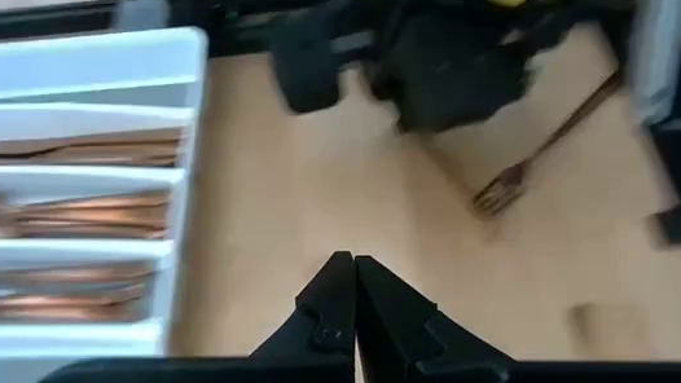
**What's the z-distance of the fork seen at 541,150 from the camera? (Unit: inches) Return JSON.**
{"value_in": 13.1}

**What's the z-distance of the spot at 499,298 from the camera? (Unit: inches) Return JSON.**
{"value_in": 11.2}

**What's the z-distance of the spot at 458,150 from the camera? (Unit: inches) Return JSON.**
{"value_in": 13.3}

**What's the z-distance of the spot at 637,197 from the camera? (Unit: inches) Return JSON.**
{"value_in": 12.2}

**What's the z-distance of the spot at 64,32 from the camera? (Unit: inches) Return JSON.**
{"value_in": 16.9}

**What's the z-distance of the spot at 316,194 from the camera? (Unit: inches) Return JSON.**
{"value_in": 13.0}

